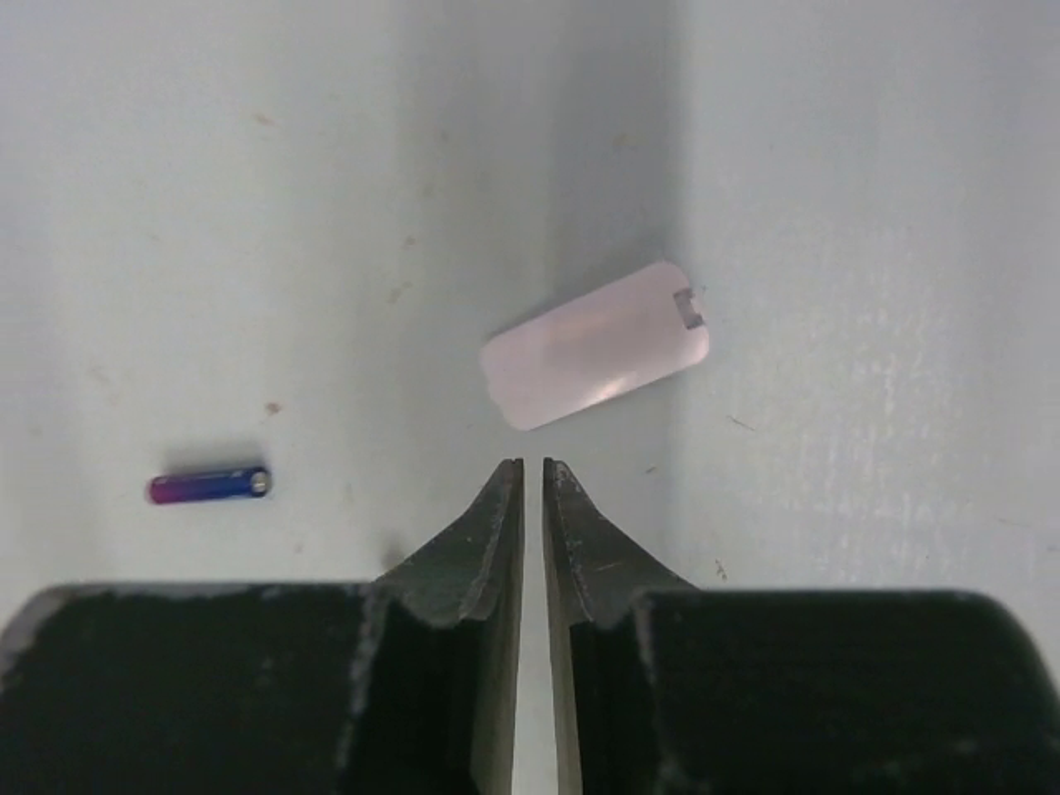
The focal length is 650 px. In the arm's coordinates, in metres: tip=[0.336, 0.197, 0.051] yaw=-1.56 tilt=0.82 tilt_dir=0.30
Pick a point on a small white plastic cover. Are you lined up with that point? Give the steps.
Small white plastic cover: pixel (597, 346)
Where the gripper would land, going straight down: (570, 447)
Offset right in the image: about 0.007 m
Offset up in the image: about 0.028 m
Image right, in the arm's axes = (cos(yaw), sin(yaw)) = (cos(-1.56), sin(-1.56)) = (0.011, -1.000)
Image up, in the arm's axes = (-sin(yaw), cos(yaw)) = (1.000, 0.011)
Move = offset right * image right + offset up * image up = 0.007 * (0.011, -1.000) + 0.028 * (1.000, 0.011) = (0.028, -0.007) m
Target = tip + move = (0.336, 0.197) + (0.028, -0.007) = (0.364, 0.190) m
Distance to move = sqrt(0.028^2 + (-0.007)^2) = 0.029 m
Lined up (within 0.02 m)? 0.029 >= 0.02, so no
